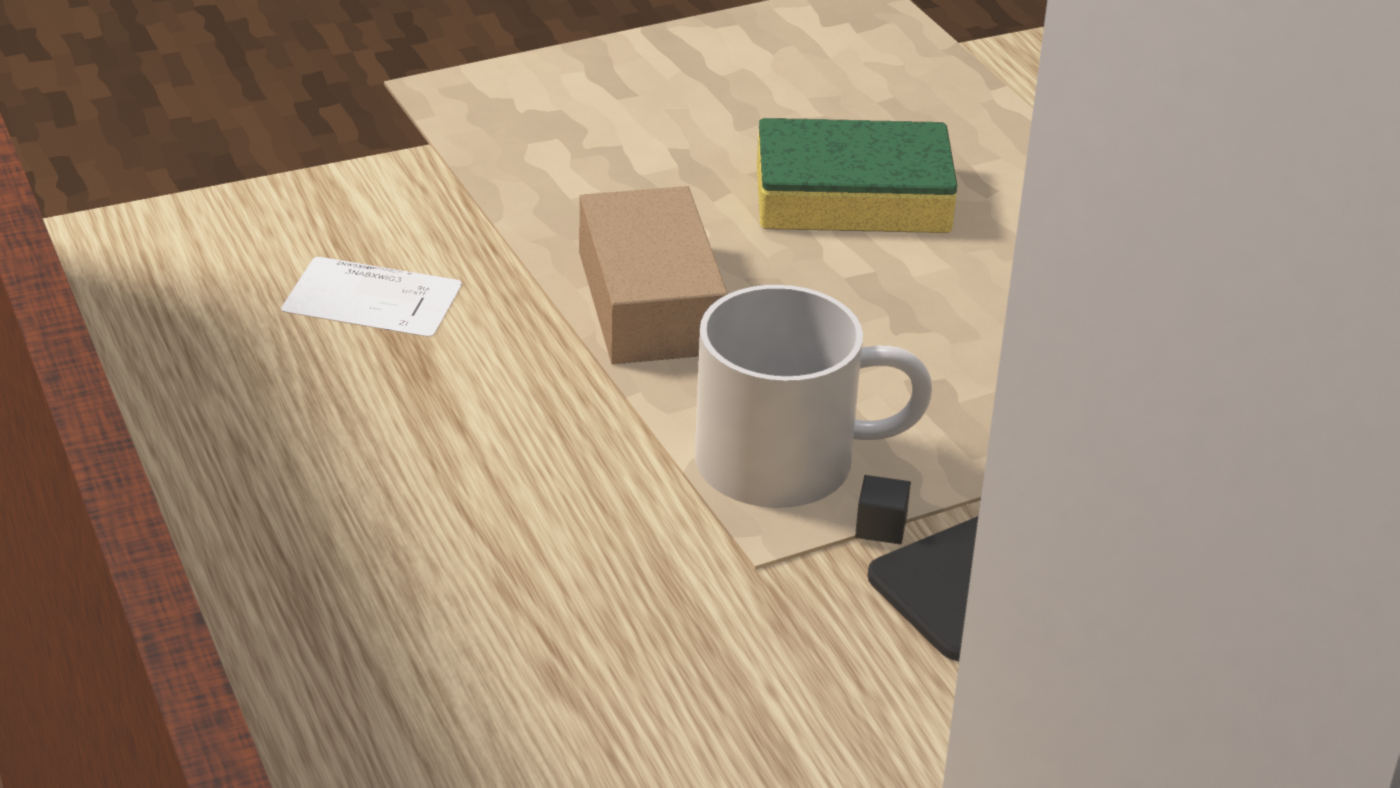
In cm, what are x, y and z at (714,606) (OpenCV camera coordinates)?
(0.7, 9.9, 115.8)

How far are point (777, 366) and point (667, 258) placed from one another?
9.9 centimetres

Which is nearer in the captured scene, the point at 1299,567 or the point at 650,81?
the point at 1299,567

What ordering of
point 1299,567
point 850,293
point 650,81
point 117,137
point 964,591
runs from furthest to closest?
point 117,137
point 650,81
point 850,293
point 964,591
point 1299,567

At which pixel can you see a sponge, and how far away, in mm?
[855, 175], 1397 mm

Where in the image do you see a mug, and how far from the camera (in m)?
[788, 416], 1.179 m

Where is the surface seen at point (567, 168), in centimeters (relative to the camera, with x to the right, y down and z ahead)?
(-7.8, -13.2, 145.3)

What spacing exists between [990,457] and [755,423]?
1.012 feet

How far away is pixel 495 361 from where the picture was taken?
4.279 feet

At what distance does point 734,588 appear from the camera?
1.168 meters

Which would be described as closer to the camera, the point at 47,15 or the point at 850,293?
the point at 850,293

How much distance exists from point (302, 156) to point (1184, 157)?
2.015m

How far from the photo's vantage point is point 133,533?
72.5cm

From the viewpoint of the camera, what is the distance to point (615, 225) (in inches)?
52.55

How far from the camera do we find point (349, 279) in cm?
135.8

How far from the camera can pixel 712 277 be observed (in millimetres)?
1299

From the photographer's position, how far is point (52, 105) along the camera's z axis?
8.892 ft

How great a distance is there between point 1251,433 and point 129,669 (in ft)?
1.089

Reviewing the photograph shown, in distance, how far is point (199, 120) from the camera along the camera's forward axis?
106.14 inches
